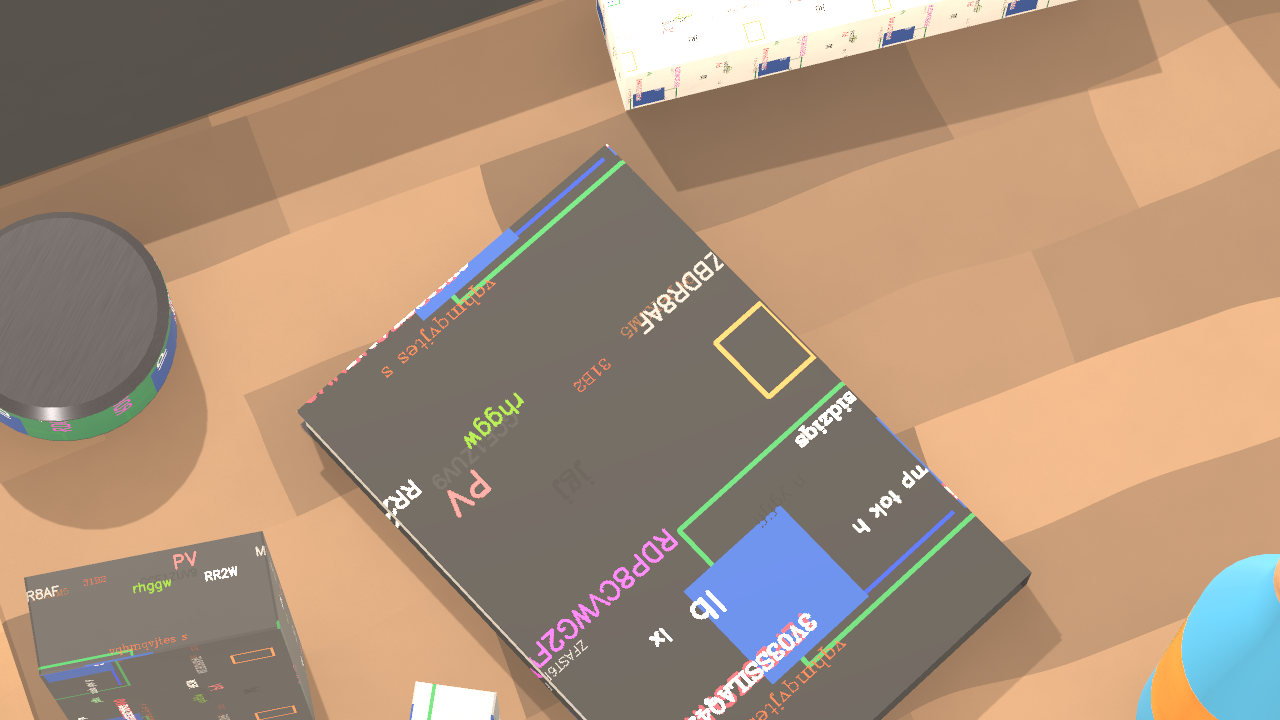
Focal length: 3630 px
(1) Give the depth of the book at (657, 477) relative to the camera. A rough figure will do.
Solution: ~139 cm
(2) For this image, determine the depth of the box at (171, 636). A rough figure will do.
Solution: ~122 cm
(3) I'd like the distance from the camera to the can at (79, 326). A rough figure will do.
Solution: ~139 cm
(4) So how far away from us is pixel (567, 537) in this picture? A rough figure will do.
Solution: ~138 cm
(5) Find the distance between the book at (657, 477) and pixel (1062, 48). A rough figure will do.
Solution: ~25 cm
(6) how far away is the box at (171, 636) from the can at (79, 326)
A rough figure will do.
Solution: ~21 cm
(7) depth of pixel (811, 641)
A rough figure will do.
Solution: ~137 cm
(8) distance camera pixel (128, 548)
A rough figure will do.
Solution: ~140 cm
